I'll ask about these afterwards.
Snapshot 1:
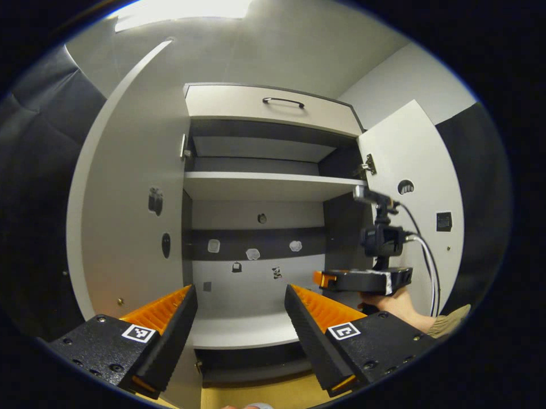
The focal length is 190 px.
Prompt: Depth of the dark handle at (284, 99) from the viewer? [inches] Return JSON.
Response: {"estimate_in": 16.3}

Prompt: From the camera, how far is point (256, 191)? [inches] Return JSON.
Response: {"estimate_in": 19.6}

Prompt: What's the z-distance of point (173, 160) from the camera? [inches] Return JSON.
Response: {"estimate_in": 9.6}

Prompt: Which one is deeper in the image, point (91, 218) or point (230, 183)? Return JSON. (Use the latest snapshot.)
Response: {"estimate": "point (230, 183)"}

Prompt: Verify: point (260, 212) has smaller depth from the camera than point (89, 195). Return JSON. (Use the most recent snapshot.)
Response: {"estimate": false}

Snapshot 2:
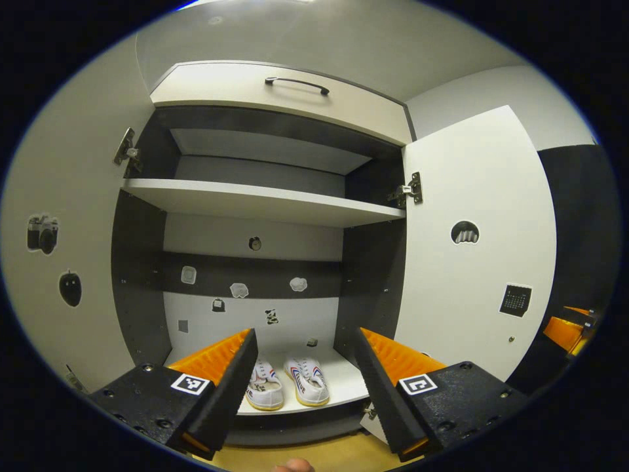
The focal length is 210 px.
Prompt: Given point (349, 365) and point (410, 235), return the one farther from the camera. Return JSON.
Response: {"estimate": "point (349, 365)"}

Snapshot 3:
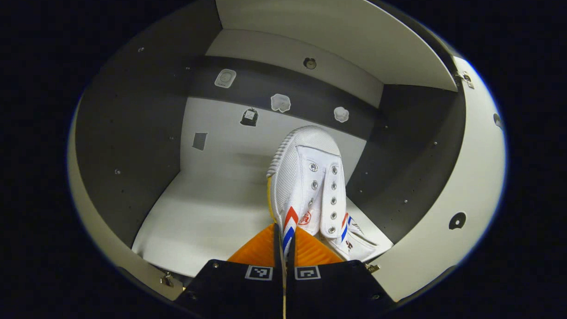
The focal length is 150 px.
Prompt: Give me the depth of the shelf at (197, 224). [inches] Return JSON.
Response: {"estimate_in": 7.4}

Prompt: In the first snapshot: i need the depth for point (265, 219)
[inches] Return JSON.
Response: {"estimate_in": 25.0}

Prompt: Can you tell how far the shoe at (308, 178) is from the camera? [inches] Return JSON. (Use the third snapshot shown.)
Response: {"estimate_in": 5.5}

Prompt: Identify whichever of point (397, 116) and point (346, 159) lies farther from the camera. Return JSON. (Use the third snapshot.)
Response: {"estimate": "point (346, 159)"}

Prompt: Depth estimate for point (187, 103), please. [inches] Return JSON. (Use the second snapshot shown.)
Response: {"estimate_in": 9.0}

